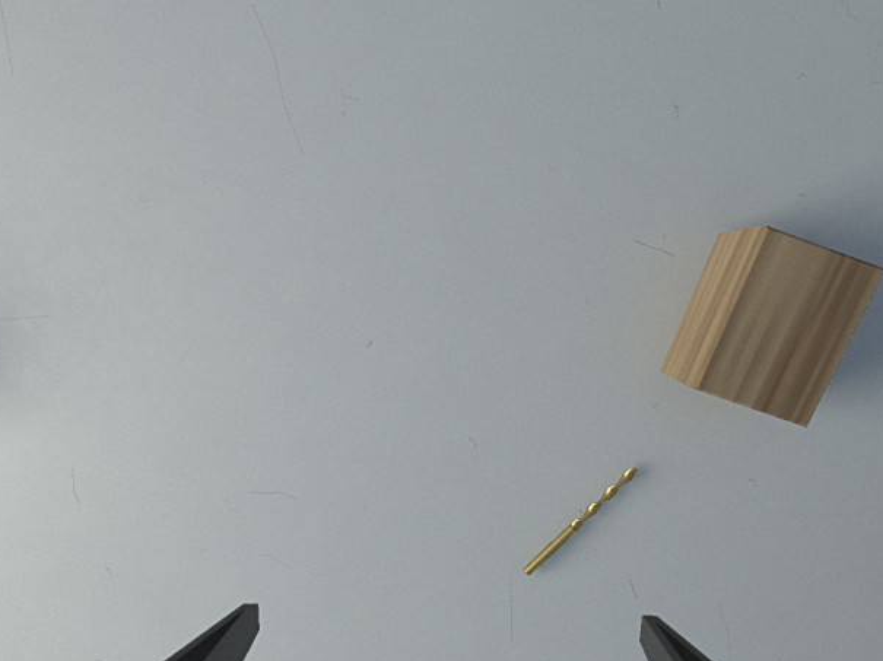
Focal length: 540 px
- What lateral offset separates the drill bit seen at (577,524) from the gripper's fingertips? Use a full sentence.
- The lateral move that lines the hand up with the drill bit seen at (577,524) is 2.0 in right.
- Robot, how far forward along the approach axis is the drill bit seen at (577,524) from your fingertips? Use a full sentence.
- Only counting the approach direction, the drill bit seen at (577,524) is forward of the fingertip plane by 4.3 in.
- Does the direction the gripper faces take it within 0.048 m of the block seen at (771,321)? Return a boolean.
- false
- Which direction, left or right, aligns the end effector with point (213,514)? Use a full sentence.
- To bring the tool in line with point (213,514), nudge it left.
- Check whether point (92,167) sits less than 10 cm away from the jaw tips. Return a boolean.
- false
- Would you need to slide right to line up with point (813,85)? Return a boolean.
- true
